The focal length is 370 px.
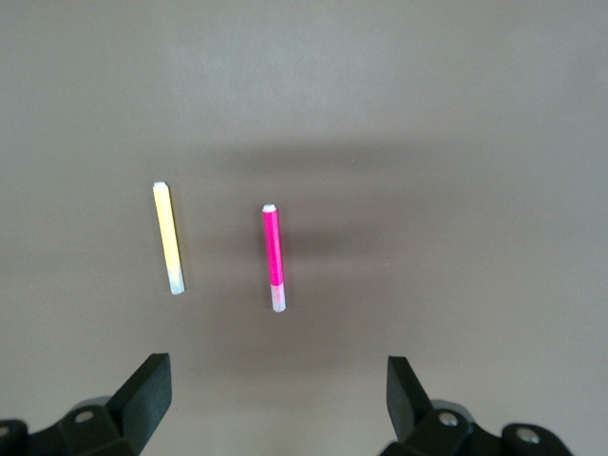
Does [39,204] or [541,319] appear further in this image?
[541,319]

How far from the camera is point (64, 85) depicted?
14.63 inches

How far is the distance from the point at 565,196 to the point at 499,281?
0.126 m

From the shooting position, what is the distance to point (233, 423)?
50.7 centimetres

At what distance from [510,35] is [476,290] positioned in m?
0.289

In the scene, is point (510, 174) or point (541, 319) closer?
point (510, 174)

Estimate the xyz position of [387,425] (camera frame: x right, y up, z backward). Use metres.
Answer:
(0.115, -0.278, -0.519)

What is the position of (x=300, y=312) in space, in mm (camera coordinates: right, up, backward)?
(-7, -103, -460)

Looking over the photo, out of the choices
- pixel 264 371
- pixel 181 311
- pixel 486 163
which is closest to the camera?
pixel 486 163

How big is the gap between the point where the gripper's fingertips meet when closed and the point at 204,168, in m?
0.289

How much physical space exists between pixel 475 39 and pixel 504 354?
393 millimetres

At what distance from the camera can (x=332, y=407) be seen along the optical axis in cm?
50.5

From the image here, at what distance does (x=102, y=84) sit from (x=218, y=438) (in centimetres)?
47.2

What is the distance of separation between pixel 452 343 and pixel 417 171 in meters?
0.236

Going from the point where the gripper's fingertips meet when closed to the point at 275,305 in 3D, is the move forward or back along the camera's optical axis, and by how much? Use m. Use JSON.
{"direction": "forward", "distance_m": 0.285}

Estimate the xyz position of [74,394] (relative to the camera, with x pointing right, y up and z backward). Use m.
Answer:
(-0.307, -0.219, -0.481)

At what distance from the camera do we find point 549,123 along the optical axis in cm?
40.2

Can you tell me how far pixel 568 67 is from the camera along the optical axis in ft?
1.264

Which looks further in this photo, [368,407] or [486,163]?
[368,407]

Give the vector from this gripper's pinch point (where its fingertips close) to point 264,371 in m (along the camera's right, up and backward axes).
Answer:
(-0.044, -0.128, -0.320)

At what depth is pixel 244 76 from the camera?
0.376 meters

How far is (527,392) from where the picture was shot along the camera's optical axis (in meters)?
0.510

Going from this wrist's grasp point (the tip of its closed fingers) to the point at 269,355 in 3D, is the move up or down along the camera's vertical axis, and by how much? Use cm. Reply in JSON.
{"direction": "down", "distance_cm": 10.4}

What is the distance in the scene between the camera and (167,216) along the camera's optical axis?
0.410 metres

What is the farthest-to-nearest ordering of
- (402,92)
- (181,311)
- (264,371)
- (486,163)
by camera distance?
(264,371), (181,311), (486,163), (402,92)

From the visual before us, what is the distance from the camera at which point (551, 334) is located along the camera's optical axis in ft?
1.586
